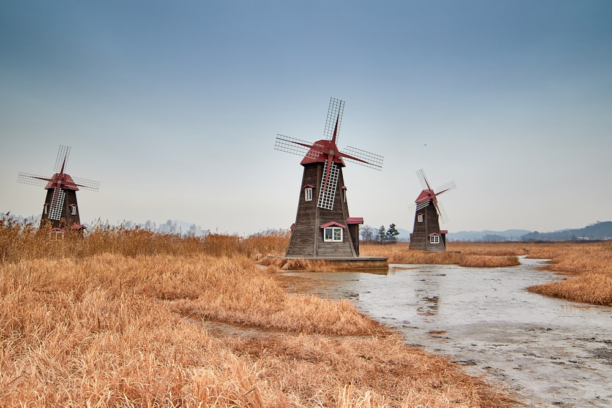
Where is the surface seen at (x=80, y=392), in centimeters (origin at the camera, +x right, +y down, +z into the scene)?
(-160, 134, 281)

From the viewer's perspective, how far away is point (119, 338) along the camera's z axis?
435 centimetres

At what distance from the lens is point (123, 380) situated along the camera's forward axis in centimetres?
301

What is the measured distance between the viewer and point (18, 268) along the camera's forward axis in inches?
298

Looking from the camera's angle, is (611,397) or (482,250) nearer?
(611,397)

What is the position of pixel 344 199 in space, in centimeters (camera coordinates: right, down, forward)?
(224, -29, 2330)

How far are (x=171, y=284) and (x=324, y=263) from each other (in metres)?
12.3

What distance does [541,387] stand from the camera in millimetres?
4121

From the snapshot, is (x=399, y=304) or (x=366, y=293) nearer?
(x=399, y=304)

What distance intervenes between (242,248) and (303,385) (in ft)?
68.4

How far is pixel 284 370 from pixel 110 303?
11.4 ft

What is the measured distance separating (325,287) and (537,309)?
5745 mm

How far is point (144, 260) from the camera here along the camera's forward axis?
431 inches

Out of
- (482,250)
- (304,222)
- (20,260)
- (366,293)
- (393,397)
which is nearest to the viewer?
(393,397)

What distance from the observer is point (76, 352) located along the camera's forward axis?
4.04 meters

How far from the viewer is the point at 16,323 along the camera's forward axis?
4.95m

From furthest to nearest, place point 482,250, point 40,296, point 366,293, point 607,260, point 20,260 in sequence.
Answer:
1. point 482,250
2. point 607,260
3. point 366,293
4. point 20,260
5. point 40,296

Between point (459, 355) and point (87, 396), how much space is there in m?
4.44

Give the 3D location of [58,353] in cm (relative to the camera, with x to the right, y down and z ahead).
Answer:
(-245, 148, 392)

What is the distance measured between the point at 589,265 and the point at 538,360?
15969mm

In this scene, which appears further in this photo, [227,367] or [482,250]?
[482,250]

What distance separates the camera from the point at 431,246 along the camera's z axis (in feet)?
118

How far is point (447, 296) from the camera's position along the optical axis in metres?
11.3
